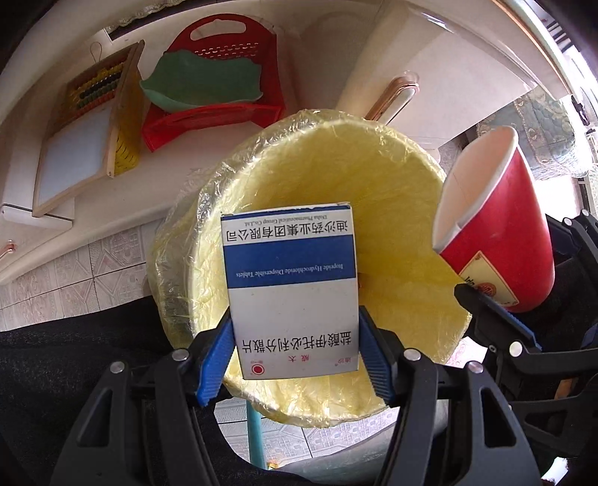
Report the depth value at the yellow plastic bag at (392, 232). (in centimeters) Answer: From where the picture was taken, the yellow plastic bag at (392, 232) is about 26.2 cm away.
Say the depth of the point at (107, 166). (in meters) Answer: The range from the camera to the point at (107, 166) is 0.199 m.
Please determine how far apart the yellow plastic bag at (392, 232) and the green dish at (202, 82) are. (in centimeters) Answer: The segment joining the yellow plastic bag at (392, 232) and the green dish at (202, 82) has a length of 38.8 cm.
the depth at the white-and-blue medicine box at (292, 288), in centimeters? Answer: The white-and-blue medicine box at (292, 288) has a depth from the camera of 9.6 cm.
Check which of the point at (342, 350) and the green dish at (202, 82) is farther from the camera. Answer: Of the point at (342, 350) and the green dish at (202, 82), the more remote from the camera is the green dish at (202, 82).
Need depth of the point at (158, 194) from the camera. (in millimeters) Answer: The point at (158, 194) lies at roughly 312 mm from the camera.
